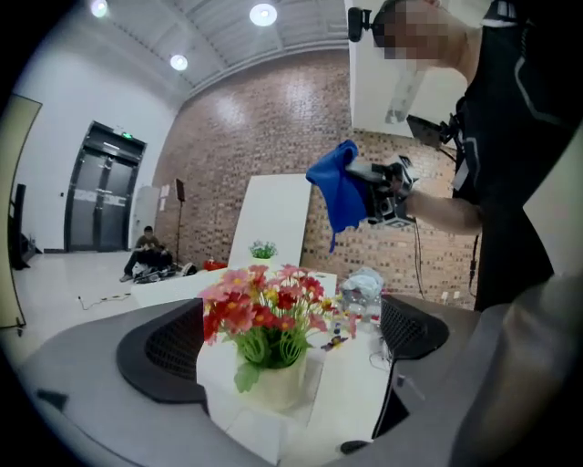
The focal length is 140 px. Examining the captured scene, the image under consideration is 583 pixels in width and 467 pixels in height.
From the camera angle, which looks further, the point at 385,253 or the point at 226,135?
the point at 226,135

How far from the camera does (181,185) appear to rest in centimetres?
205.7

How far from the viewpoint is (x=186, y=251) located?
2.219 metres

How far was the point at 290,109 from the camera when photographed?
180.9cm

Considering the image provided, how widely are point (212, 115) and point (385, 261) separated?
4275mm

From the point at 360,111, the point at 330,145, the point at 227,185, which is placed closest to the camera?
the point at 360,111

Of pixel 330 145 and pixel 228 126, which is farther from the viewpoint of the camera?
pixel 228 126

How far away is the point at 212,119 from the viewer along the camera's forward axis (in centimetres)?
229.0

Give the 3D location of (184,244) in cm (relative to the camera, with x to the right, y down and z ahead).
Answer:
(-213.9, 24.7, 224.0)

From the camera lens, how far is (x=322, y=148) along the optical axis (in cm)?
164.8

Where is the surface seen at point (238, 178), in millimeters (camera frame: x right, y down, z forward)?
(-885, -833, 1967)

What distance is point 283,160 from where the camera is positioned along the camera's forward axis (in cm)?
178.6

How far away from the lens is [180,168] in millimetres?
2433

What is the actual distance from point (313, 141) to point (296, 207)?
98.7 cm

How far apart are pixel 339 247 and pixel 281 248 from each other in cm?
65.4

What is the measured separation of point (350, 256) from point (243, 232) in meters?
1.312

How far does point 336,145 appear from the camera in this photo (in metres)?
1.599

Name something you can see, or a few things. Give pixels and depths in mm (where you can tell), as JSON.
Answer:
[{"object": "pot", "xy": [274, 385]}, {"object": "cloth", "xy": [338, 188], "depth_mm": 215}, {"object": "flowers", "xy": [269, 306]}]
